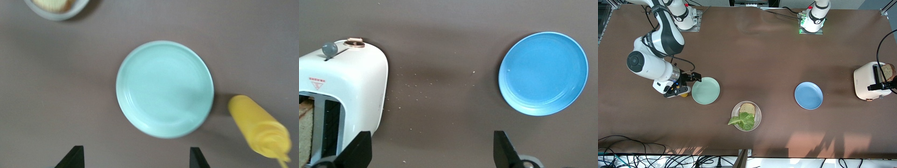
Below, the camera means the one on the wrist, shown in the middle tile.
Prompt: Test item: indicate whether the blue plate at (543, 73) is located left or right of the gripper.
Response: right

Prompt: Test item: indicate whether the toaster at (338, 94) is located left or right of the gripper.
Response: left

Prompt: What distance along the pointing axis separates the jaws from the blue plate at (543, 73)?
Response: about 31.5 cm

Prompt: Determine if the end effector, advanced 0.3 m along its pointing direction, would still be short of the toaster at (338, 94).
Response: no

